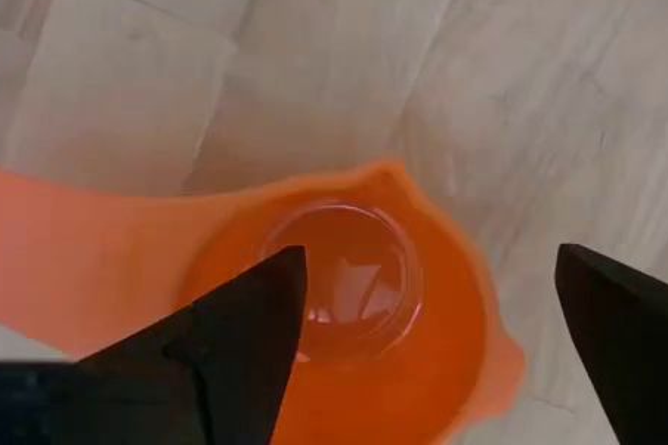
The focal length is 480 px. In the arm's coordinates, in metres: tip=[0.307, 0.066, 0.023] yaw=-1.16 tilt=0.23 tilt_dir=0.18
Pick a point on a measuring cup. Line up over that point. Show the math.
Measuring cup: pixel (353, 303)
Where the gripper would land: (427, 257)
Error right in the image ~ -0.019 m
Error up in the image ~ -0.020 m
Image right, in the arm's axes = (cos(yaw), sin(yaw)) = (cos(-1.16), sin(-1.16)) = (0.399, -0.917)
Image up, in the arm's axes = (-sin(yaw), cos(yaw)) = (0.917, 0.399)
Move = error right * image right + error up * image up = -0.019 * (0.399, -0.917) + (-0.020) * (0.917, 0.399) = (-0.026, 0.009) m
New position = tip + move = (0.307, 0.066) + (-0.026, 0.009) = (0.281, 0.075) m
Length of the move = sqrt((-0.026)**2 + 0.009**2) = 0.028 m
Already lined up (within 0.02 m)? 0.028 >= 0.02, so no
